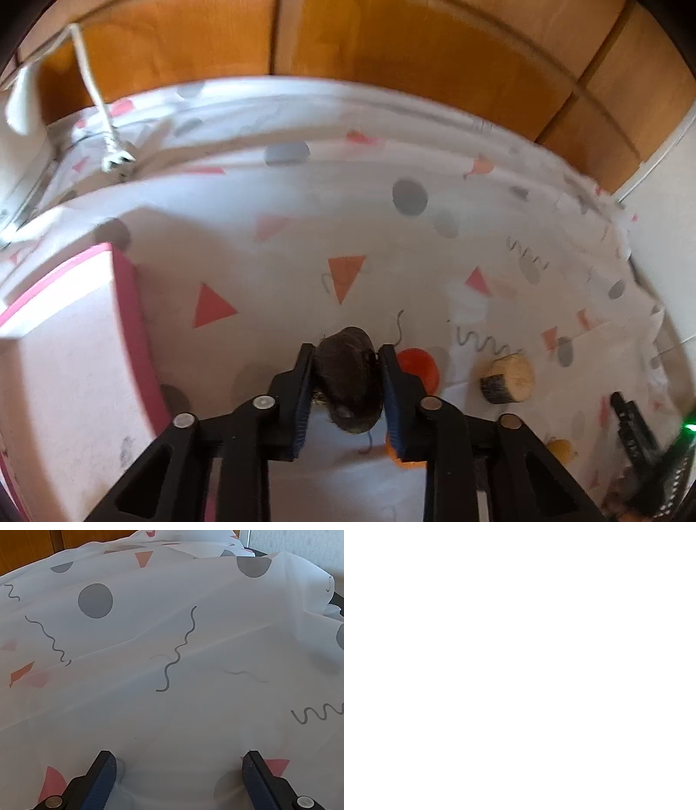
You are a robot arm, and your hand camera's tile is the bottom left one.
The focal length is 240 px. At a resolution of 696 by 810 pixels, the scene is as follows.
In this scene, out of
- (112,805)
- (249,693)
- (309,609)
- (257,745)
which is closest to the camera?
(112,805)

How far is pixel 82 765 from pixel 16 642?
0.526 feet

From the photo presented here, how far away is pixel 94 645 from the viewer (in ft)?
0.608

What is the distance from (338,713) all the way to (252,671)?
0.070 metres

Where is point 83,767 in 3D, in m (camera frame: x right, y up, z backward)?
(-0.048, -0.052, -0.113)

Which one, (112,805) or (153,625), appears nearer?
(112,805)

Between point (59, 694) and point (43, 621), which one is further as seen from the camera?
point (43, 621)

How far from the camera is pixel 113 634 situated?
190mm

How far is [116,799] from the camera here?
10.1 cm

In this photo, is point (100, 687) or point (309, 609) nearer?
point (100, 687)

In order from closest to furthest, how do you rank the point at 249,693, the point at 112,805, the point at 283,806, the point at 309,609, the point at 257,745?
the point at 283,806 < the point at 112,805 < the point at 257,745 < the point at 249,693 < the point at 309,609

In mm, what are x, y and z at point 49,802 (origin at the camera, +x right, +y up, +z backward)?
(-43, -45, -65)

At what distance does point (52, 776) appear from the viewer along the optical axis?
10.9 cm

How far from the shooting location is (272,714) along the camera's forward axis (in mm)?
135

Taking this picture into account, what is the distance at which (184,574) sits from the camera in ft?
0.587

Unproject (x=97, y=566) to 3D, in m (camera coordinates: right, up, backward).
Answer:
(-0.089, 0.126, -0.257)

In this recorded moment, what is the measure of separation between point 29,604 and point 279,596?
0.748 feet

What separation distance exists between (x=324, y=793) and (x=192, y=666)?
11.7cm

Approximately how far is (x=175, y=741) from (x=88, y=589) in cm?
14.2

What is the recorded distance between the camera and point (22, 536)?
11.30 inches

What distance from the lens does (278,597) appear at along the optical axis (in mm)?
181

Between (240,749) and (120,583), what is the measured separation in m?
0.153

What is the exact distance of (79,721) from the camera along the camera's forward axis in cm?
13.5
